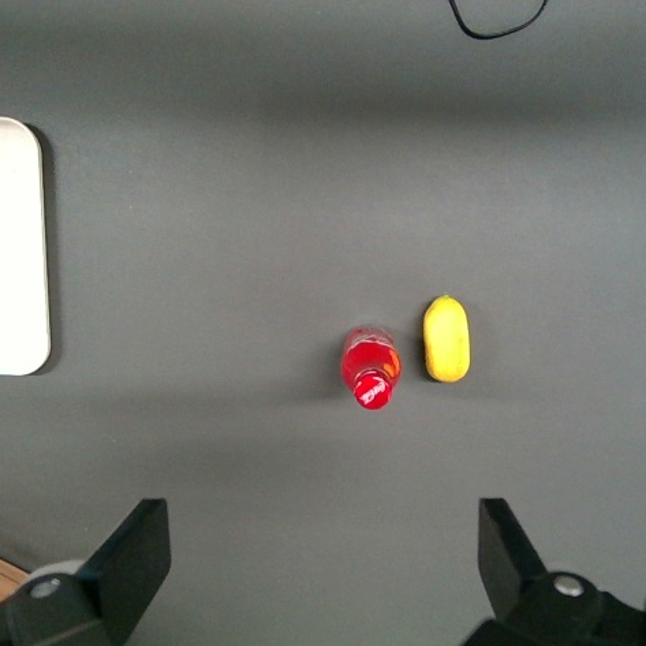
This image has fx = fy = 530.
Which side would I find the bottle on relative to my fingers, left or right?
Right
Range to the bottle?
41.9 cm
